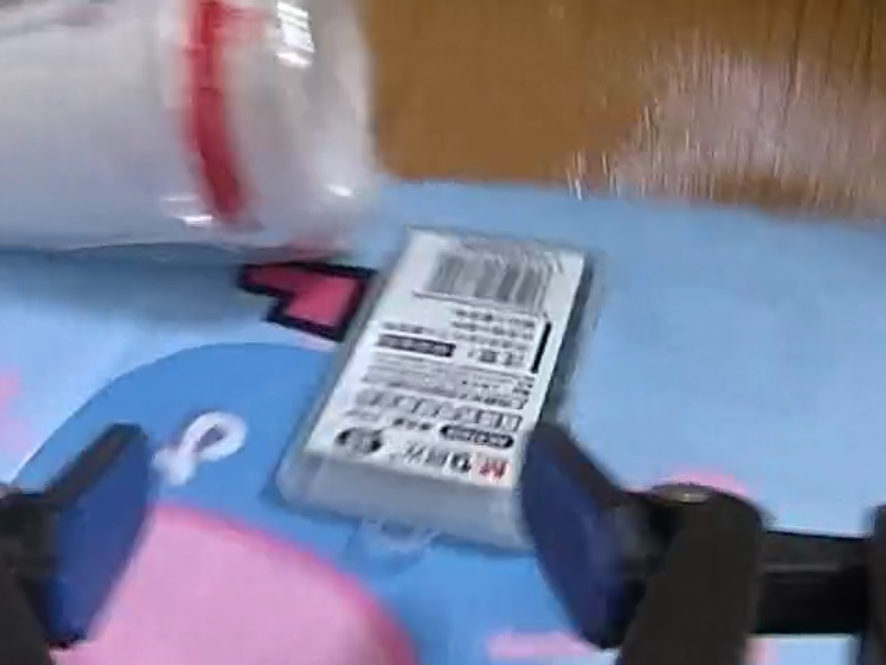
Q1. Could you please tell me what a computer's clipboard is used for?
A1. A clipboard temporarily holds copied or cut data so that it can be pasted elsewhere.

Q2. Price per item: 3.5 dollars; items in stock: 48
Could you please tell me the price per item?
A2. The price per item is 3.5 dollars.

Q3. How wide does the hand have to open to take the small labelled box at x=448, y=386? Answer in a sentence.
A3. It's about 5.4 cm across.

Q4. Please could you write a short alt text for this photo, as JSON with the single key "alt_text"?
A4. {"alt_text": "A gripper's two jaws near a small labelled case lying on a colourful cartoon-patterned mat"}

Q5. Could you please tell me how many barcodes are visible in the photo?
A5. There is one barcode visible.

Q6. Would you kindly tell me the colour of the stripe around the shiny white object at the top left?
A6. The stripe is red.

